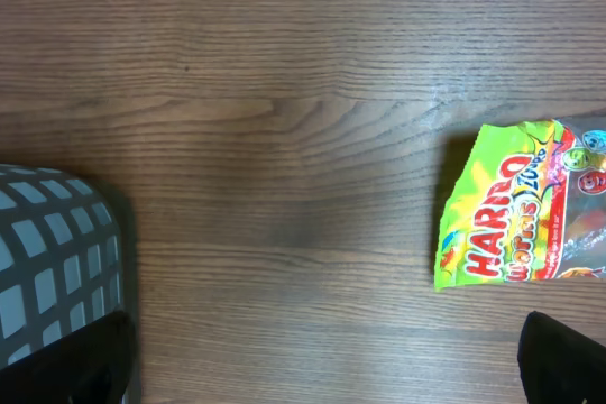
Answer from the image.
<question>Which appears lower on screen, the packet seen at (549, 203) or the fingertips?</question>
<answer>the fingertips</answer>
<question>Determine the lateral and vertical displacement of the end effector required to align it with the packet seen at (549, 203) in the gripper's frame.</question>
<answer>16.6 centimetres to the right / 4.4 centimetres down</answer>
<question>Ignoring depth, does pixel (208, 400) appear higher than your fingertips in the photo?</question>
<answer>no</answer>
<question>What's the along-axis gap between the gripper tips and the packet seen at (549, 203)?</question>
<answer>about 16.8 centimetres</answer>
